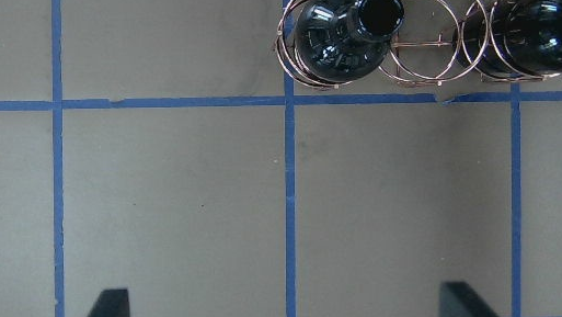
| distance from fingertips to the glossy black wine bottle at <336, 40> (millimetres) | 222 |
